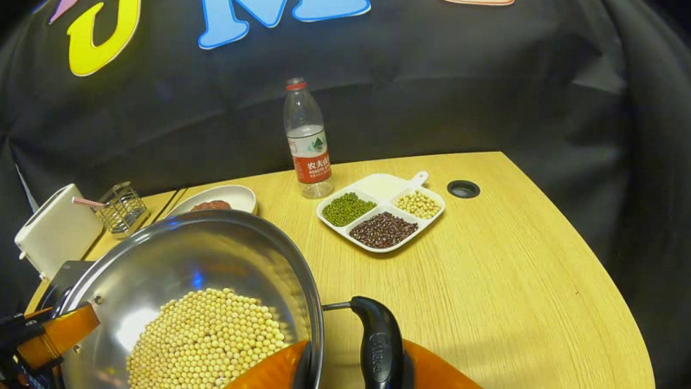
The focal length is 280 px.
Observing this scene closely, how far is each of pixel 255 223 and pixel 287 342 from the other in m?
0.10

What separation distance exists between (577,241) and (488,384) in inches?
10.18

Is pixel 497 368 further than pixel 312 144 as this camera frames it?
No

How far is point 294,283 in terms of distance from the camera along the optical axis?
0.16m

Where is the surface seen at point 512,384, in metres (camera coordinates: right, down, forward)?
(0.149, 0.181, 0.154)

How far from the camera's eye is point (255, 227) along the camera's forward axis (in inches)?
7.74

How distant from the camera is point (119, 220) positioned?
1.493 feet

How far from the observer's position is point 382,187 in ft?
1.45

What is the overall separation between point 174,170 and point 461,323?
26.36 inches

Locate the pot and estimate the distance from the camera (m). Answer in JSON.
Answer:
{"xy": [171, 267], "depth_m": 0.222}

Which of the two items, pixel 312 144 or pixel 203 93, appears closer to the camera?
pixel 312 144

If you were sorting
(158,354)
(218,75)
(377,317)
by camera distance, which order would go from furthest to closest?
1. (218,75)
2. (158,354)
3. (377,317)

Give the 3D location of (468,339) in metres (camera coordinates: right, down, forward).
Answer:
(0.118, 0.151, 0.210)

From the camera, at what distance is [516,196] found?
389 mm

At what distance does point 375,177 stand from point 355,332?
300 mm

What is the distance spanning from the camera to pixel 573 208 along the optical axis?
49.3 cm

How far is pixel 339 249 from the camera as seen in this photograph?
354 millimetres

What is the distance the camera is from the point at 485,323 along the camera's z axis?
220mm

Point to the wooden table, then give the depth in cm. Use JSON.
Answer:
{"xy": [526, 301], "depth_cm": 22.9}
